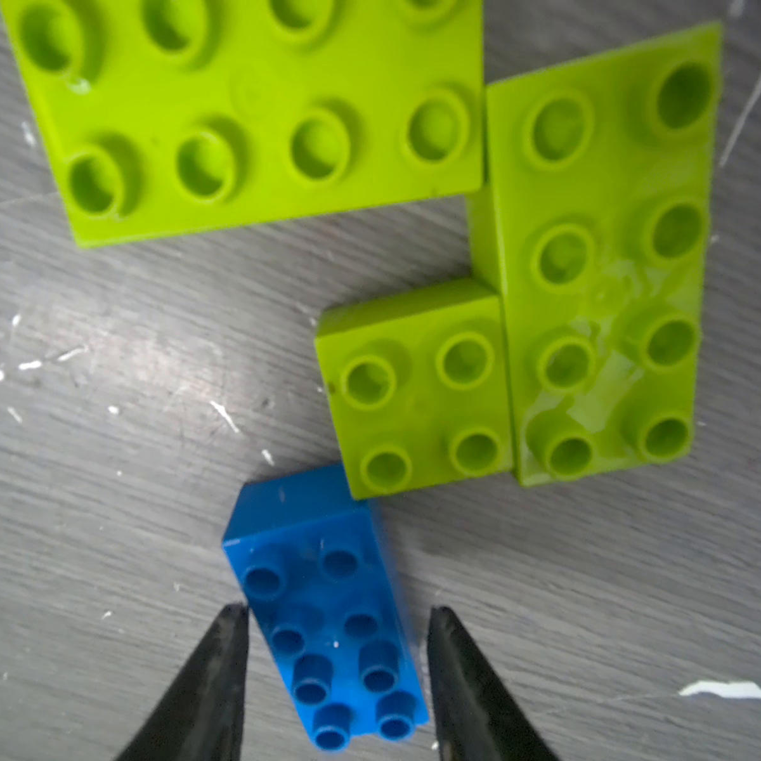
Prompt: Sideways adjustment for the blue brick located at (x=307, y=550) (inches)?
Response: Left by 0.6 in.

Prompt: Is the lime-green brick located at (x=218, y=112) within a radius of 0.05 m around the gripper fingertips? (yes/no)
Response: No.

